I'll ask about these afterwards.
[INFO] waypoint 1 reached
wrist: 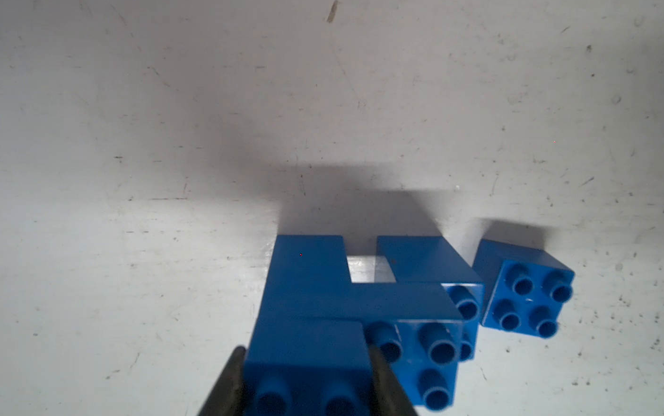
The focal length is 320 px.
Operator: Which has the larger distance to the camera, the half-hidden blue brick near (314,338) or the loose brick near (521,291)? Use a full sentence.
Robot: Comparing the loose brick near (521,291) and the half-hidden blue brick near (314,338), the more distant object is the loose brick.
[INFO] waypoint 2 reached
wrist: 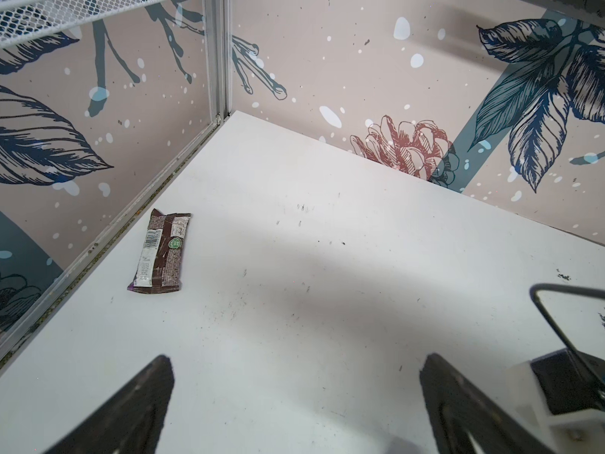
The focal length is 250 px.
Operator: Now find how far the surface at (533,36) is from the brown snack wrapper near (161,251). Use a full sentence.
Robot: The segment joining the brown snack wrapper near (161,251) and the surface at (533,36) has a length of 0.679 metres.
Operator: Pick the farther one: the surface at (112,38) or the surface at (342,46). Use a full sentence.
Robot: Of the surface at (112,38) and the surface at (342,46), the more remote from the camera is the surface at (342,46).
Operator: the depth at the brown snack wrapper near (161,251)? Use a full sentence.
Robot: Measured from the camera, the brown snack wrapper near (161,251) is 0.353 metres away.
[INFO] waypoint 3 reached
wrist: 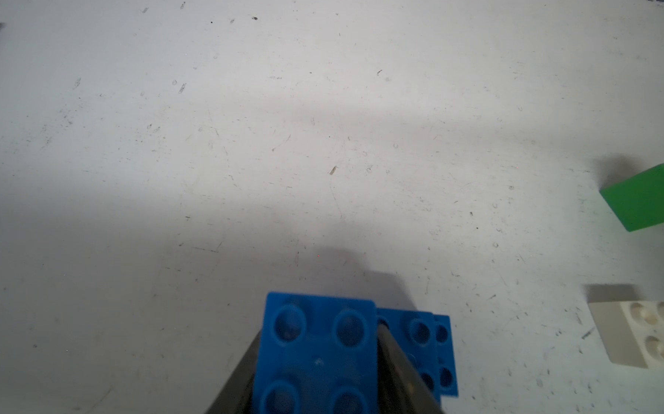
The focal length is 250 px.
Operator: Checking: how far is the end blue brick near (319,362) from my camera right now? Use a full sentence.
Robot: The camera sees the end blue brick near (319,362) at a depth of 0.067 metres.
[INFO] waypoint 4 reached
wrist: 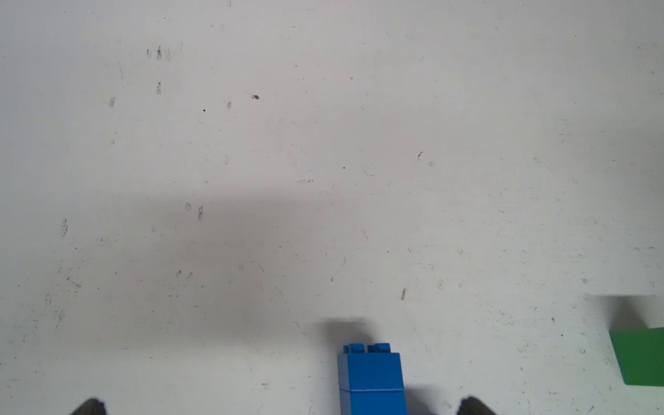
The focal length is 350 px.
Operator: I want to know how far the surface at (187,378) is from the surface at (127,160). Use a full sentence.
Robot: Going straight from the surface at (187,378) to the surface at (127,160) covers 0.161 metres.
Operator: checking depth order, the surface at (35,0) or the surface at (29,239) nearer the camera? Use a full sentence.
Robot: Between the surface at (35,0) and the surface at (29,239), the one that comes first in depth is the surface at (29,239).
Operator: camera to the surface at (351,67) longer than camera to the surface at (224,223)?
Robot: Yes
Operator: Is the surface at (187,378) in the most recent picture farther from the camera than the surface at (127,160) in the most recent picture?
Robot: No
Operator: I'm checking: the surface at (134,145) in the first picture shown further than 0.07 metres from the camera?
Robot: Yes
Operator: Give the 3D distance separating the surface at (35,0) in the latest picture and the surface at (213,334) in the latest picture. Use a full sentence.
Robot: A string stretched from the surface at (35,0) in the latest picture to the surface at (213,334) in the latest picture would measure 0.343 metres.
